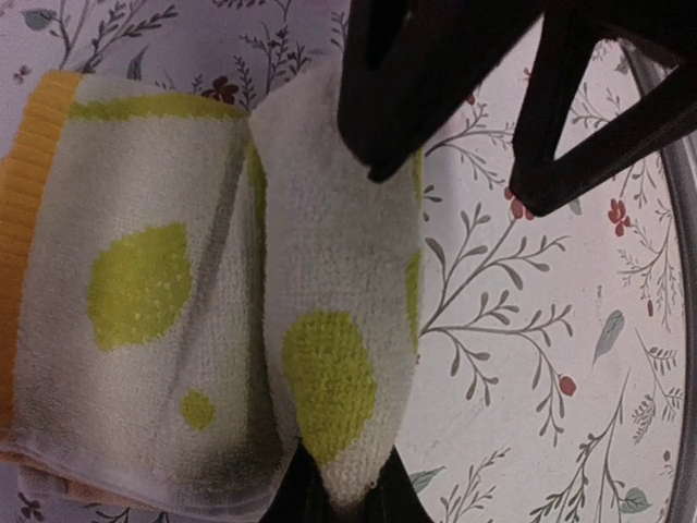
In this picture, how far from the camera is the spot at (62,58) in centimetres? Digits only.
11.3
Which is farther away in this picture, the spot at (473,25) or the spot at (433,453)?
spot at (433,453)
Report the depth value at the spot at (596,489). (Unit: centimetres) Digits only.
11.9
